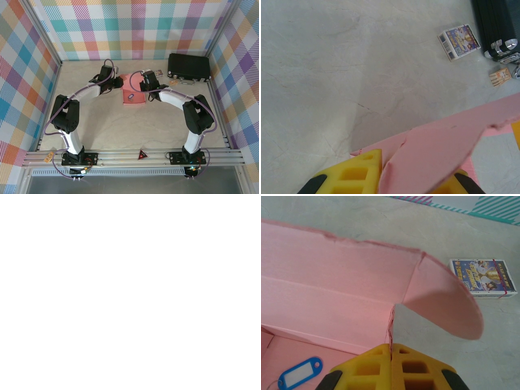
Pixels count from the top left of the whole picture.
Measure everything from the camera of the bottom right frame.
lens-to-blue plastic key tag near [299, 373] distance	7.2in
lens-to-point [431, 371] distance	2.4in
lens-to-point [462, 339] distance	8.3in
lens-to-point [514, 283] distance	10.0in
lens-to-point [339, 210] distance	12.1in
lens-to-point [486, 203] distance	12.4in
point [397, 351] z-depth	3.1in
